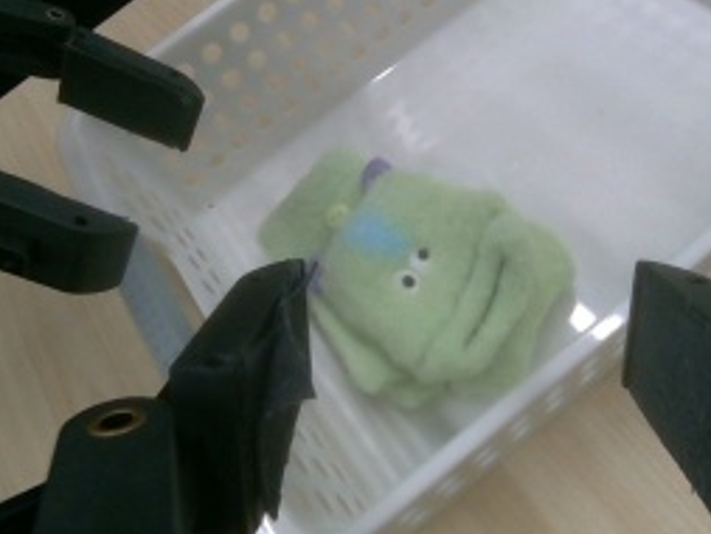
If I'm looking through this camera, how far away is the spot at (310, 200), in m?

0.252

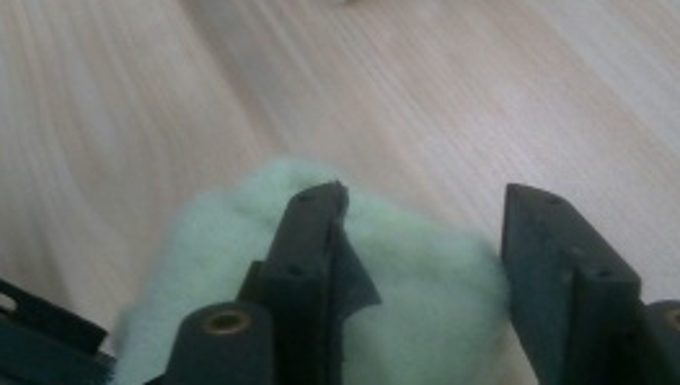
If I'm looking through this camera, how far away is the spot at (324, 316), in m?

0.074

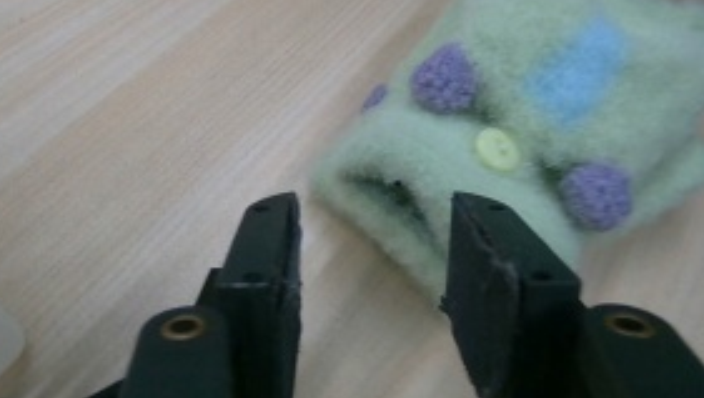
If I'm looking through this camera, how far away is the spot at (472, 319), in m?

0.088

